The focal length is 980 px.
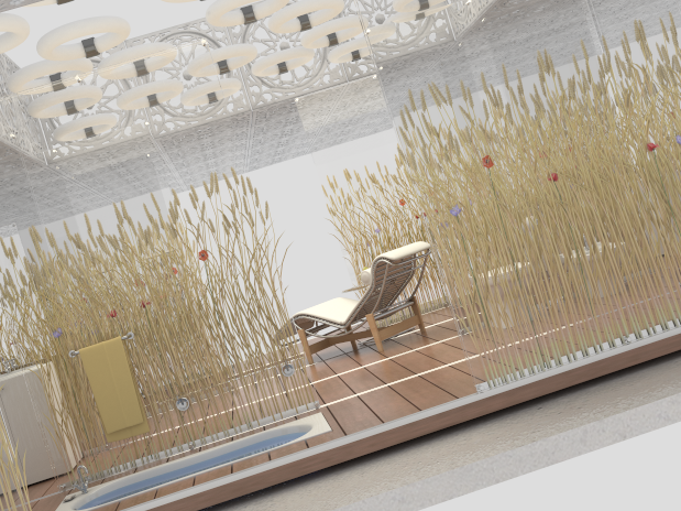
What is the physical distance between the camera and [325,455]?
5339 millimetres

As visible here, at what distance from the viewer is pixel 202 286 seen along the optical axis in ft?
21.3

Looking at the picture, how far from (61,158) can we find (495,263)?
296cm

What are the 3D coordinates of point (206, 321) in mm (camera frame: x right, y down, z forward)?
(-896, 436, 6498)

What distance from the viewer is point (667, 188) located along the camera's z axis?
218 inches

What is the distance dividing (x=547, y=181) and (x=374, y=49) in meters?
1.21

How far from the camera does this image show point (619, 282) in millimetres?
5511

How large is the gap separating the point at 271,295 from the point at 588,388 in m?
2.17

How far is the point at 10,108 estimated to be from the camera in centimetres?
638

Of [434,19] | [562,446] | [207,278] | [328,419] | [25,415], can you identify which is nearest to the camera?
[562,446]

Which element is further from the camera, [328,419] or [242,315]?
[242,315]

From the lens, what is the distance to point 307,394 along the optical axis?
258 inches

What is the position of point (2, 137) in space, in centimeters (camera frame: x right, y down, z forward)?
(-223, -78, 637)

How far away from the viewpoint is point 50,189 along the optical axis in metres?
6.40

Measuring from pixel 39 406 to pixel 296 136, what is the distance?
31.6 feet

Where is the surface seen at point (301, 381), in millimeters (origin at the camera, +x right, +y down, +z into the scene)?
(-259, 844, 6562)

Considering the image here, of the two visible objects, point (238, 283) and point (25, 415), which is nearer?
point (238, 283)

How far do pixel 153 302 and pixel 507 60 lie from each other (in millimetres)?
2779

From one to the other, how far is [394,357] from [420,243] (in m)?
1.18

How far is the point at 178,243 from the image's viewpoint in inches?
255

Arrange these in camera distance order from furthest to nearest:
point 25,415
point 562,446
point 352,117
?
point 352,117
point 25,415
point 562,446

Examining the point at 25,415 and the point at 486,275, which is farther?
the point at 25,415

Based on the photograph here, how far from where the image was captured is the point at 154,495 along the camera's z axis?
213 inches
